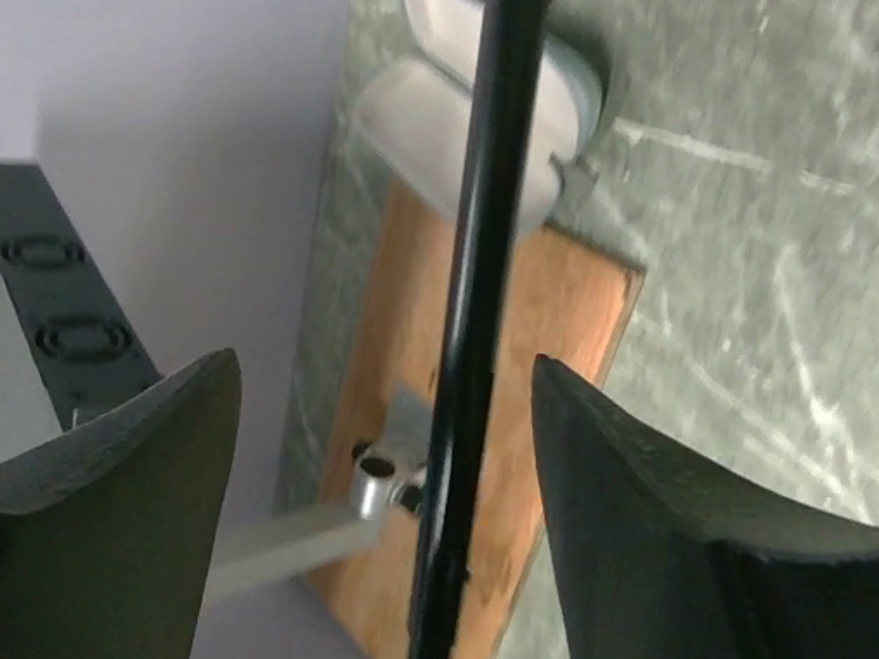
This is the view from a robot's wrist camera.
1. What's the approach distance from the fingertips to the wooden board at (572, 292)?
Approximately 217 mm.
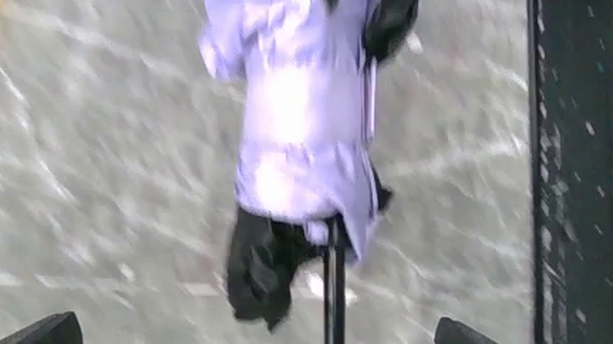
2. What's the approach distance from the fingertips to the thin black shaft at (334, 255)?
Approximately 83 mm.
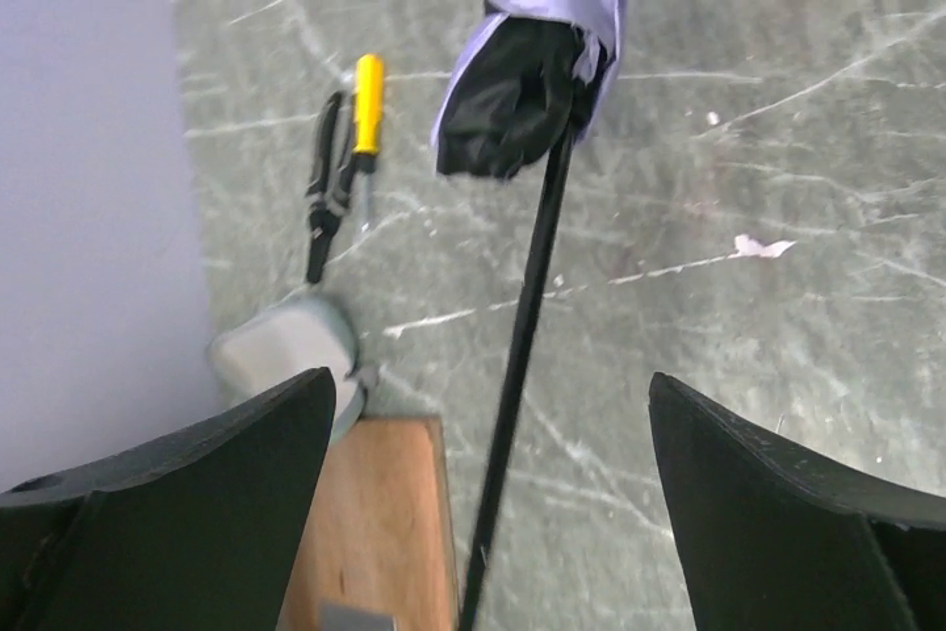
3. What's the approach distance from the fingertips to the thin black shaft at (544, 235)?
Approximately 217 mm.
